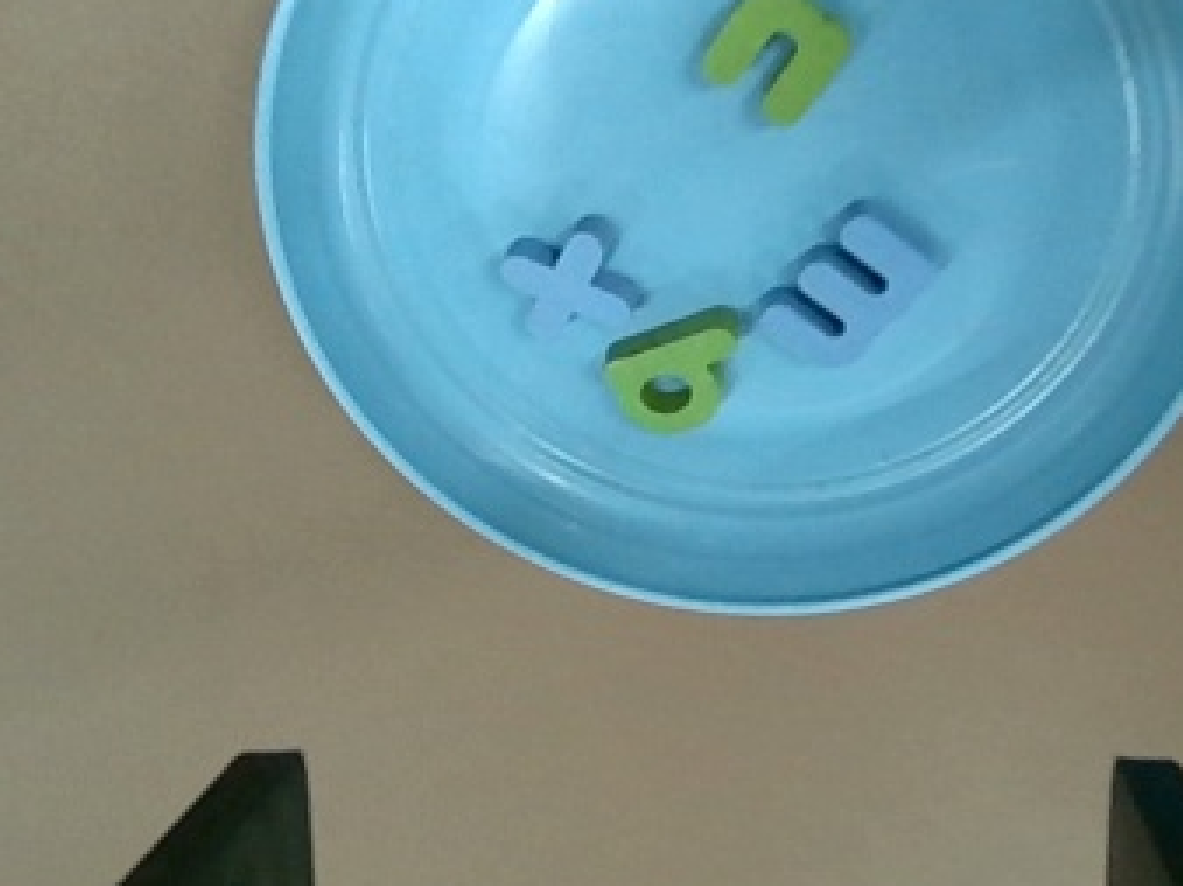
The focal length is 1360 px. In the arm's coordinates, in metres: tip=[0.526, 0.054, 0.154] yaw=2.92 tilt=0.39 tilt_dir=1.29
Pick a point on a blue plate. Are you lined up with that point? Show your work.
Blue plate: pixel (561, 222)
Going straight down, the gripper lands at: (761, 278)
Offset right in the image ≈ -0.043 m
Offset up in the image ≈ 0.015 m
Image right, in the arm's axes = (cos(yaw), sin(yaw)) = (cos(2.92), sin(2.92)) = (-0.976, 0.220)
Image up, in the arm's axes = (-sin(yaw), cos(yaw)) = (-0.220, -0.976)
Move = offset right × image right + offset up × image up = -0.043 × (-0.976, 0.220) + 0.015 × (-0.220, -0.976) = (0.039, -0.024) m
New position = tip + move = (0.526, 0.054) + (0.039, -0.024) = (0.565, 0.030) m
Length of the move = √(0.039² + (-0.024)²) = 0.046 m
Lined up (within 0.02 m)? 0.046 ≥ 0.02, so no
